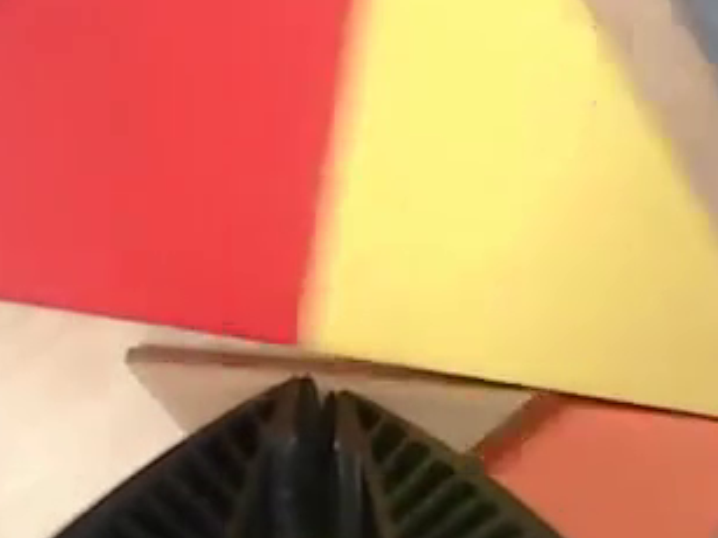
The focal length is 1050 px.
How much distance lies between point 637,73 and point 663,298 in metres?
0.029

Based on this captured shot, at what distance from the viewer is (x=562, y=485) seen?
0.454 ft

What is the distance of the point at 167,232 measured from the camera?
127 mm

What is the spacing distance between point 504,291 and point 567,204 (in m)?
0.014

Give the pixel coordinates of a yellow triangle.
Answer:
[513,178]

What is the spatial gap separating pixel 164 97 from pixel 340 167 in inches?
0.88

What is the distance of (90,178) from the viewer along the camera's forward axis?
124 millimetres

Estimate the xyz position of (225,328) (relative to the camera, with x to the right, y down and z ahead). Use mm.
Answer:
(-16, 7, 130)

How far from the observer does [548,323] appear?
136 mm

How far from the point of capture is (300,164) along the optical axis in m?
0.128

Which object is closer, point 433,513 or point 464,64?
point 433,513

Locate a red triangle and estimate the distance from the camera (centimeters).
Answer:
[94, 160], 12.4 centimeters

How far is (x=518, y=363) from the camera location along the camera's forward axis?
13.6 centimetres

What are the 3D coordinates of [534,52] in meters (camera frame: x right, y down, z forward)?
(0.022, -0.027, 0.130)

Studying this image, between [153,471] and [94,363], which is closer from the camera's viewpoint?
[153,471]

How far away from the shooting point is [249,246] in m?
0.129

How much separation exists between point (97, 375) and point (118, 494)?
0.089 feet

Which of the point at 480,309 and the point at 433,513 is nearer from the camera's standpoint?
the point at 433,513

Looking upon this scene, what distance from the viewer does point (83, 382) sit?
0.131m
